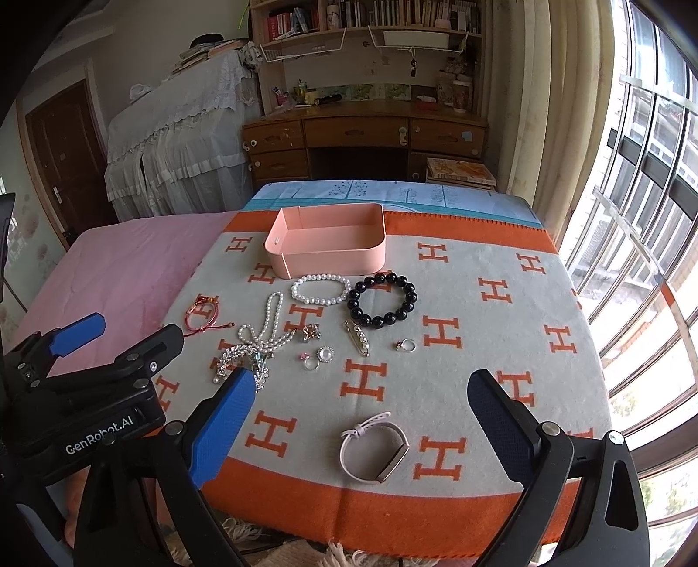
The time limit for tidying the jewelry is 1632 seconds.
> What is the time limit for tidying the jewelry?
The time limit is 1632 seconds.
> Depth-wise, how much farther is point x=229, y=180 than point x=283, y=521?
By about 1072 millimeters.
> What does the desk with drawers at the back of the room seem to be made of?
Wood
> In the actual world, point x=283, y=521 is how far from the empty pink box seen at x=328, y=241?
roughly 407 millimeters
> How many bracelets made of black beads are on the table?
One
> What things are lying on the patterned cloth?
There is a pink open box, a white beaded bracelet, a black beaded bracelet, a string of white beads, a red cord bracelet, a pale wristband and some small pieces of jewelry.
